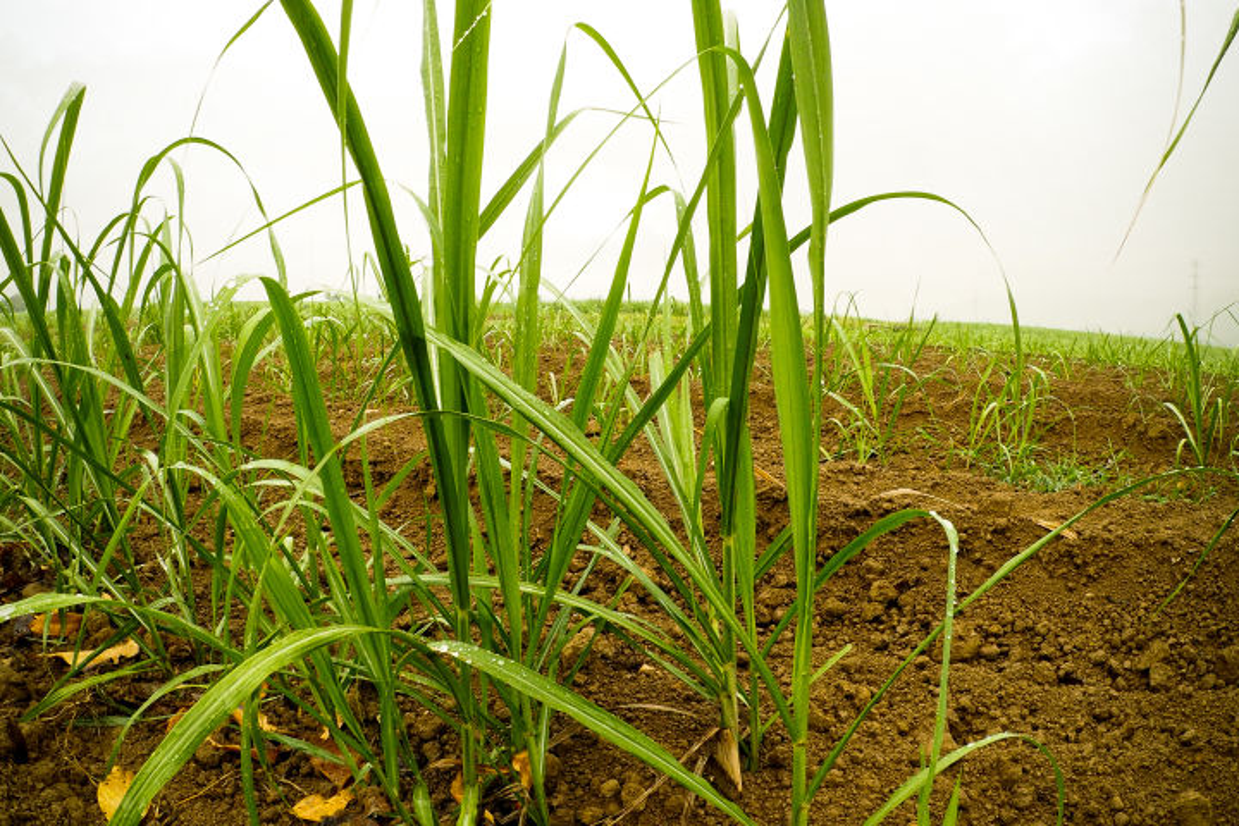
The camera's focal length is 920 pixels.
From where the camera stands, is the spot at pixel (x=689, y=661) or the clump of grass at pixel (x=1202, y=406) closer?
the spot at pixel (x=689, y=661)
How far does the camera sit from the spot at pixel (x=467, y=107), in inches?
44.6 inches
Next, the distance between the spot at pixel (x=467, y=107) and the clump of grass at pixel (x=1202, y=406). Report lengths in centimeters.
280.4 centimeters
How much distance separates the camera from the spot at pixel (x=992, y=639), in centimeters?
184.9 centimeters
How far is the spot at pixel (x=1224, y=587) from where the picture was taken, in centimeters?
191.4 centimeters
